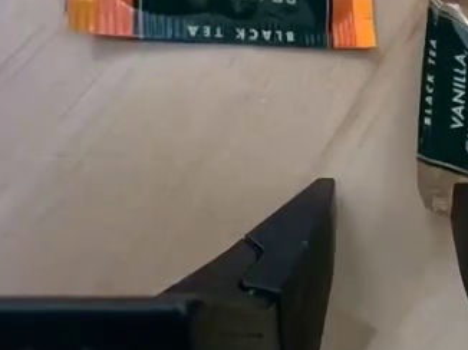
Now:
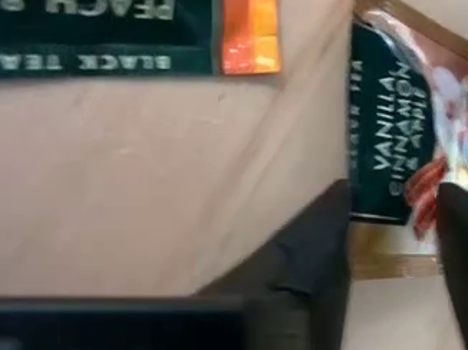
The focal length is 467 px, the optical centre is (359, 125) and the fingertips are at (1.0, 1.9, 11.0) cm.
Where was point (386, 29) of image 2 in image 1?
[462, 19]
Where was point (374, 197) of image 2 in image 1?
[450, 150]
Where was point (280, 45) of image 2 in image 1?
[375, 27]
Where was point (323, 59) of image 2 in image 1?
[411, 39]
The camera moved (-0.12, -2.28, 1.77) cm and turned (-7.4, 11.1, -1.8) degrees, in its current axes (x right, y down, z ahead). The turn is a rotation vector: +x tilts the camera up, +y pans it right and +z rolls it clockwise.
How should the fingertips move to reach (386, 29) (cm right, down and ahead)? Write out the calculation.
Match in image 1: (462, 19)
Lens distortion: small
With the camera's turn undone = (462, 19) rotated by (7.4, -11.1, 1.8) degrees = (376, -41)
Shift in y = -41 - 29 = -70 px
Pixels from centre = -41 - 125 = -166 px
Depth = (focal length · move down - pixels from centre · move ahead) / shift = (467 · (-2.28) - (-166) · 1.77) / (-70) = (-1064.76 - (-293.82)) / (-70) = -770.94 / (-70) = 11.0 cm
Right of the camera = (x - centre x) · depth / focal length = (386 - 359) · 11.0 / 467 = 0.6 cm
Down from the camera = (y - centre y) · depth / focal length = (29 - 125) · 11.0 / 467 = -2.3 cm
From the fingertips = (right, down, depth) - fingertips = (0.6, -2.3, 11.0) - (1.0, 1.9, 11.0) = (-0.4, -4.2, 0.0) cm
Between the fingers? no
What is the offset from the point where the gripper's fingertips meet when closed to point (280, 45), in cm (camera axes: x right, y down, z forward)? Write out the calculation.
Match in image 1: (375, 27)
Lens distortion: small
With the camera's turn undone = (375, 27) rotated by (7.4, -11.1, 1.8) degrees = (287, -41)
Shift in y = -41 - 45 = -86 px
Pixels from centre = -41 - 125 = -166 px
Depth = (focal length · move down - pixels from centre · move ahead) / shift = (467 · (-2.28) - (-166) · 1.77) / (-86) = (-1064.76 - (-293.82)) / (-86) = -770.94 / (-86) = 9.0 cm
Right of the camera = (x - centre x) · depth / focal length = (280 - 359) · 9.0 / 467 = -1.5 cm
Down from the camera = (y - centre y) · depth / focal length = (45 - 125) · 9.0 / 467 = -1.5 cm
From the fingertips = (right, down, depth) - fingertips = (-1.5, -1.5, 9.0) - (1.0, 1.9, 11.0) = (-2.5, -3.4, -2.0) cm
Between the fingers? no
